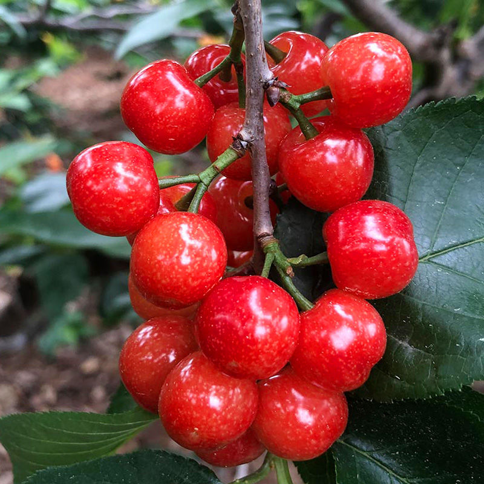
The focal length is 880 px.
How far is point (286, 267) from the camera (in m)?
0.18
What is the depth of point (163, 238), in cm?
16.7
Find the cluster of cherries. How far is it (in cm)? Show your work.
Position in the image: (251, 322)
Edge pixels: (230, 464), (276, 37)
Size in pixels = √((276 − 230)² + (464 − 37)²) = 429 px
True size ≈ 8.5 cm
Distance = focal length × true size ÷ size in pixels = 880 × 8.5 ÷ 429 = 17.4 cm
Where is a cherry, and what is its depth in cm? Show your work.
Position in the image: (247, 327)
Edge pixels: (215, 287), (281, 366)
Size in pixels = √((281 − 215)² + (366 − 287)²) = 103 px
True size ≈ 2.0 cm
Distance = focal length × true size ÷ size in pixels = 880 × 2.0 ÷ 103 = 17.1 cm
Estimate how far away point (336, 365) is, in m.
0.17
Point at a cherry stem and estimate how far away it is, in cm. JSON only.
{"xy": [308, 260], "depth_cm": 18.1}
